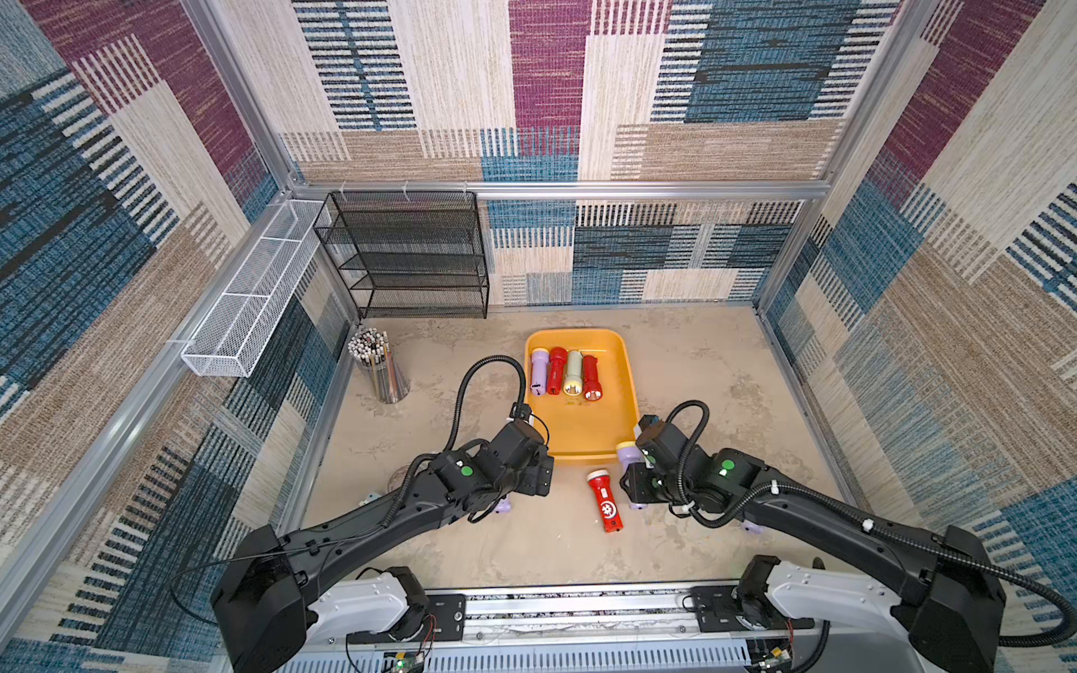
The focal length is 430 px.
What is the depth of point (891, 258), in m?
0.80
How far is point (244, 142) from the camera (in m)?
0.82
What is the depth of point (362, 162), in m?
0.91
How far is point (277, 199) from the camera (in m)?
0.91
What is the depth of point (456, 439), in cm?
64.7
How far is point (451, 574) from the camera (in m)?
0.80
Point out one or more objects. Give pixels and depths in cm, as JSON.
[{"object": "dark red flashlight", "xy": [558, 356], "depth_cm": 107.1}, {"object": "purple flashlight in tray", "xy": [540, 385], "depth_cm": 101.3}, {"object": "black mesh shelf rack", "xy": [402, 255], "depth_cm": 111.4}]
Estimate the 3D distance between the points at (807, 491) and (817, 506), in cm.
2.3
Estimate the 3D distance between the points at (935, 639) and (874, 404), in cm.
53.6
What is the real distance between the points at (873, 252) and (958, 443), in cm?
38.1
